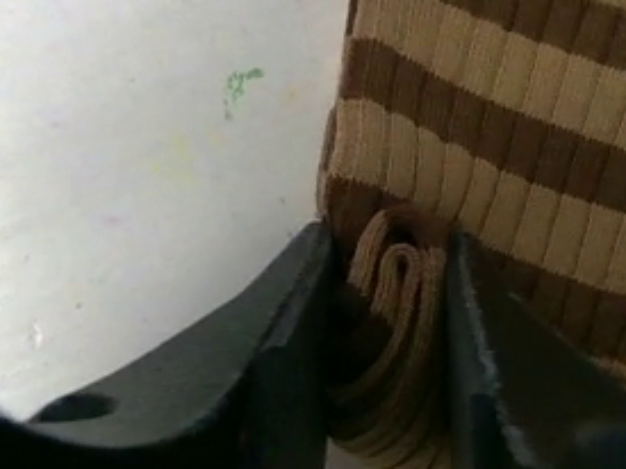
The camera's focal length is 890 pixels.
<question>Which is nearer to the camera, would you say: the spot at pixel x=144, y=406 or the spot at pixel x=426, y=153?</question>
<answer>spot at pixel x=144, y=406</answer>
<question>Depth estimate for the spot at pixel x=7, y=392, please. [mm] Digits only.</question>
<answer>148</answer>
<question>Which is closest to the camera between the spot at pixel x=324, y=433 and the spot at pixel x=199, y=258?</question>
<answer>spot at pixel x=324, y=433</answer>
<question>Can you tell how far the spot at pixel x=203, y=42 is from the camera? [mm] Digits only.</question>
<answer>157</answer>
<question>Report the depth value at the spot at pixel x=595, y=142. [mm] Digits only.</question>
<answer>145</answer>
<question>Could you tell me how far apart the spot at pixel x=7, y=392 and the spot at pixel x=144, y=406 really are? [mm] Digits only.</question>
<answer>77</answer>
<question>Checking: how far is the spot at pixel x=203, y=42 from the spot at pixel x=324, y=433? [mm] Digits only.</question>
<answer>70</answer>
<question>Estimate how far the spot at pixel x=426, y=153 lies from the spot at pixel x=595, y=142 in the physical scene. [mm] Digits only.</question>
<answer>29</answer>
